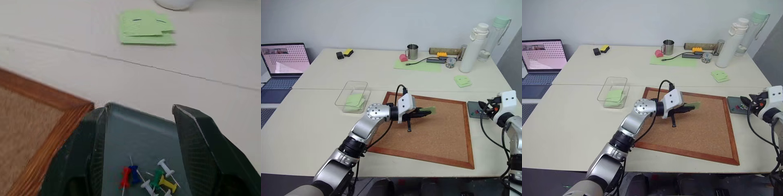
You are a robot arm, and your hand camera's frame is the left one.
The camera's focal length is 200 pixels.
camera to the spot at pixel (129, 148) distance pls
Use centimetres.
The camera is 17.9 centimetres from the spot at pixel (129, 148).
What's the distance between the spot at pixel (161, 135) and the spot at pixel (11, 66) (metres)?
roughly 0.182 metres
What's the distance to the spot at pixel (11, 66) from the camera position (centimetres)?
Close to 22.2 centimetres.
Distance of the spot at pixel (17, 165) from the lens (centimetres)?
Somewhere near 14.5 centimetres.
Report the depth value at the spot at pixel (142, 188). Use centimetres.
16.0 centimetres from the camera.
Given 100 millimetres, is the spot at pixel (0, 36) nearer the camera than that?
No.
